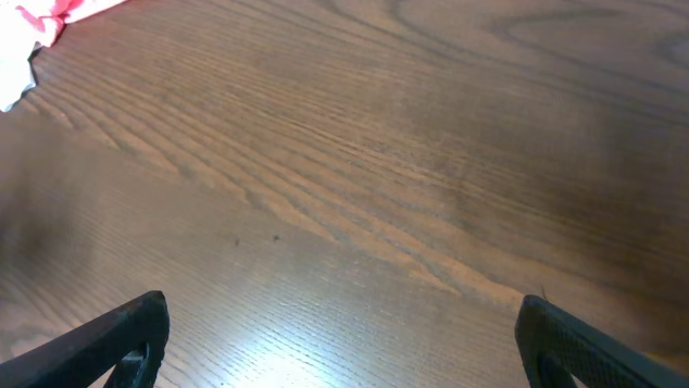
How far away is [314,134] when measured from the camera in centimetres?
33.8

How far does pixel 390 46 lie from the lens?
1.140 ft

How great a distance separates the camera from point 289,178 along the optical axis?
331 millimetres

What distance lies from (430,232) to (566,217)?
105 millimetres

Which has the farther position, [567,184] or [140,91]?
[140,91]

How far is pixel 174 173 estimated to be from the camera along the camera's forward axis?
357mm

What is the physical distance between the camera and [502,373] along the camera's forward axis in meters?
0.258

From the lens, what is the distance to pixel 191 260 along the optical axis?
1.078ft

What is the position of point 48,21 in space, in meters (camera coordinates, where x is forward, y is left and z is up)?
(0.428, 0.365, 0.213)

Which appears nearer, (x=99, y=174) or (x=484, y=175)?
(x=484, y=175)

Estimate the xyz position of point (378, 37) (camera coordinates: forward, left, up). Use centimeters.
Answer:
(35.3, -3.4, 15.7)

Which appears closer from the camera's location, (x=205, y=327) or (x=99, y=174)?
(x=205, y=327)

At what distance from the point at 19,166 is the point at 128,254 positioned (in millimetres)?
194

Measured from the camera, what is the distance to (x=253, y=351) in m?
0.296

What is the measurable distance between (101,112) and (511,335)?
1.536ft

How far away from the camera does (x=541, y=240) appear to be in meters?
0.276

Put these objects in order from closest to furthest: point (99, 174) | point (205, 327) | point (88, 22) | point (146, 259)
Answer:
point (205, 327) → point (146, 259) → point (99, 174) → point (88, 22)

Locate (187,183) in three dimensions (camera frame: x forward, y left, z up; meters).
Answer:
(0.351, 0.157, 0.011)

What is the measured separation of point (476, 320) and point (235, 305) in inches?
7.93

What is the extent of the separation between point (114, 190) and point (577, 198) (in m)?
0.435

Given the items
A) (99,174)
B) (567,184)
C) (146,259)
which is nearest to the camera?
(567,184)

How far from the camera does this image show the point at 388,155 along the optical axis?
0.319 m

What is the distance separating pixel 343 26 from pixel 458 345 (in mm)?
317
